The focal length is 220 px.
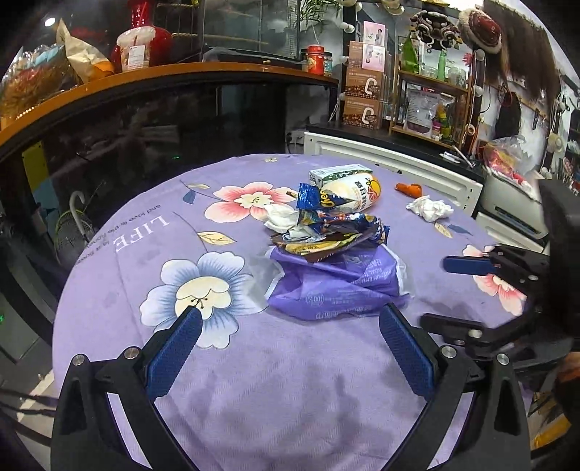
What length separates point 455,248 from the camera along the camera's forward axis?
292 mm

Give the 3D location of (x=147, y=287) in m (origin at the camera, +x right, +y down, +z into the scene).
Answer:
(-0.166, 0.051, 0.218)

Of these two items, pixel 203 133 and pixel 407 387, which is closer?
pixel 407 387

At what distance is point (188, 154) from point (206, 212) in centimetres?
130.0

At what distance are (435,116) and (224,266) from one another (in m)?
1.065

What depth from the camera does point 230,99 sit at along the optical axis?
1332 mm

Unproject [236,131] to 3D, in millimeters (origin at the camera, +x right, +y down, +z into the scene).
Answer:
(-396, -824, 1461)

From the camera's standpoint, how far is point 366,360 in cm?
16.7

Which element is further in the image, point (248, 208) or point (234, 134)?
point (234, 134)

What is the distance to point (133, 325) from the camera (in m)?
0.176

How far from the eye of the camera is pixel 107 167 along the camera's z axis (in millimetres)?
974

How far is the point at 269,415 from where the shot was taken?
13.0 cm

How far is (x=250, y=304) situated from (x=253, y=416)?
0.364 feet

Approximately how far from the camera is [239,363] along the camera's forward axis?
0.164m

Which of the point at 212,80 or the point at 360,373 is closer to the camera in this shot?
the point at 360,373

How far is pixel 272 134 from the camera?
1.356m

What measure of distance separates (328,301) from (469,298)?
0.665 ft

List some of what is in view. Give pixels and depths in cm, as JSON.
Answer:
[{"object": "orange-edged wooden shelf", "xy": [203, 70], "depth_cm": 40.4}, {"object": "crumpled white tissue", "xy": [281, 219], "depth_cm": 30.3}, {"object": "orange fruit label", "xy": [374, 190], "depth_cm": 33.4}, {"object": "lilac floral tablecloth", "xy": [290, 380], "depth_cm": 15.4}, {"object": "shiny blue foil snack wrapper", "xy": [319, 203], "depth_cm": 23.5}, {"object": "dark brown snack wrapper", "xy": [326, 250], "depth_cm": 19.6}]
